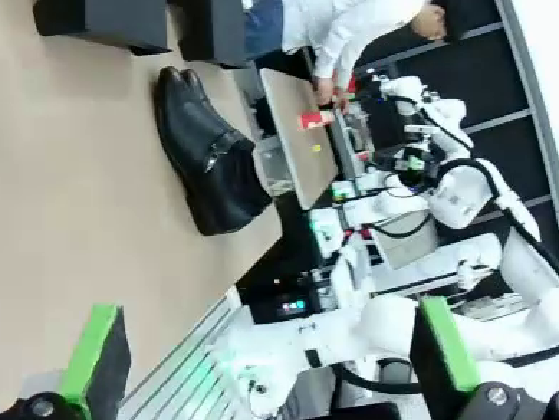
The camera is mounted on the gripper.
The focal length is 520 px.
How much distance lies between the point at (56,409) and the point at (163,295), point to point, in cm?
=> Estimated: 55.7 centimetres.
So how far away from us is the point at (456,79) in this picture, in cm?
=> 433.4 centimetres, roughly.
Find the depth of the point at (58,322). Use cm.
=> The point at (58,322) sits about 44.4 centimetres away.
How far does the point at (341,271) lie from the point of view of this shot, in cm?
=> About 233.0 centimetres.
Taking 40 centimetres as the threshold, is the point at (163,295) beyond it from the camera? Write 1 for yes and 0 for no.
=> 1
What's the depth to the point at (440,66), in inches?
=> Maybe 170.9 inches.
